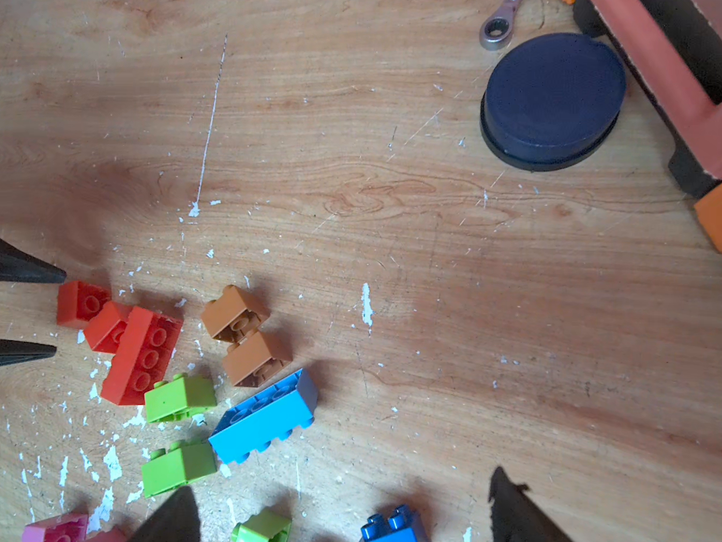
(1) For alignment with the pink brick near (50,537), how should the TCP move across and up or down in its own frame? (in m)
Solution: It's 0.203m left and 0.159m down.
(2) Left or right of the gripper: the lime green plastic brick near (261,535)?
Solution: Going by the photo, left.
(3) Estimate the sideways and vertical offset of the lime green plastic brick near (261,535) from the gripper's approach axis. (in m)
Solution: The gripper should go 0.049m left and 0.115m down.
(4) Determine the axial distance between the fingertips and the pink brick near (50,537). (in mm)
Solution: Close to 88mm.
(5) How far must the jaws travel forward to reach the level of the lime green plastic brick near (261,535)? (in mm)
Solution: 64mm in the pointing direction.
